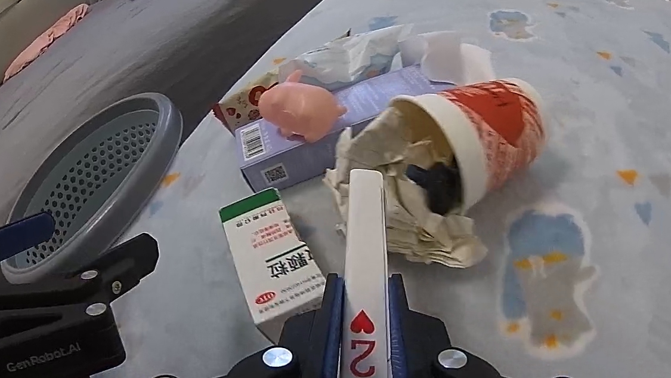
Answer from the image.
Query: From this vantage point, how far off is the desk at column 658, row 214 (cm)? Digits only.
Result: 17.4
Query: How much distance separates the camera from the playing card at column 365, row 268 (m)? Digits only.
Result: 0.122
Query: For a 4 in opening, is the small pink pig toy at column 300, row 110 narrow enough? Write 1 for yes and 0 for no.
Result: 1
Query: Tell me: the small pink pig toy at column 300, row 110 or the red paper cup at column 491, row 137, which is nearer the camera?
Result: red paper cup
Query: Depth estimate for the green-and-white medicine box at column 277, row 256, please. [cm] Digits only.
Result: 17.5
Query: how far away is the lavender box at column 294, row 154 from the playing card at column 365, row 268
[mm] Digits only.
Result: 125
